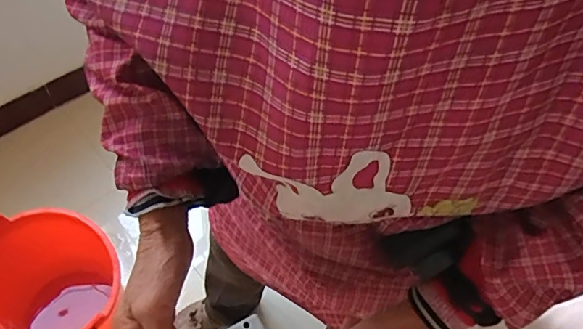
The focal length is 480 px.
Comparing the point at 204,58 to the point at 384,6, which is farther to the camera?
the point at 204,58

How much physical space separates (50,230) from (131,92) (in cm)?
92.7

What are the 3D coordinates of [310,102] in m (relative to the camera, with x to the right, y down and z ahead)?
(0.007, -0.025, 0.194)

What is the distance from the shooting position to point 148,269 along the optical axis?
14.69 inches

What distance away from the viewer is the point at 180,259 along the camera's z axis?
1.248 ft

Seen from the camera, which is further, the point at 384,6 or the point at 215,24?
the point at 215,24

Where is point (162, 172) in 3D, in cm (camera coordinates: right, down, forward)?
(-10.7, 0.7, 39.2)

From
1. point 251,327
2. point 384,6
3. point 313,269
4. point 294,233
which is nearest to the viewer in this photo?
point 384,6

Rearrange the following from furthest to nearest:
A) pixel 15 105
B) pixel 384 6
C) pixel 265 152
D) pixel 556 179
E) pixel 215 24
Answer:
1. pixel 15 105
2. pixel 556 179
3. pixel 265 152
4. pixel 215 24
5. pixel 384 6

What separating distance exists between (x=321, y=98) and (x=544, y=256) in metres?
0.24

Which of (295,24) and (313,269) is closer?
(295,24)

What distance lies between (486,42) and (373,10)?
4.7cm

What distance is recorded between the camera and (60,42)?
1.72m

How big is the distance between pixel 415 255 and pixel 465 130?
0.22 meters

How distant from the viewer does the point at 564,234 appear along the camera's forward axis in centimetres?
35.6

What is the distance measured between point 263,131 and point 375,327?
0.828 ft

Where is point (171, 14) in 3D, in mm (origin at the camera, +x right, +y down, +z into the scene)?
(-52, -65, 207)

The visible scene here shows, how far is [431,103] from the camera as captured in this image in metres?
0.20

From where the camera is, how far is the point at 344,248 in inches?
17.29

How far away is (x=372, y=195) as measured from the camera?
25.3 centimetres

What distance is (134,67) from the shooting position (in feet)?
1.28

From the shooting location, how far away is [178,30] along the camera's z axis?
207mm

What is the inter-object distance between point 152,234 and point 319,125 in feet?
0.78
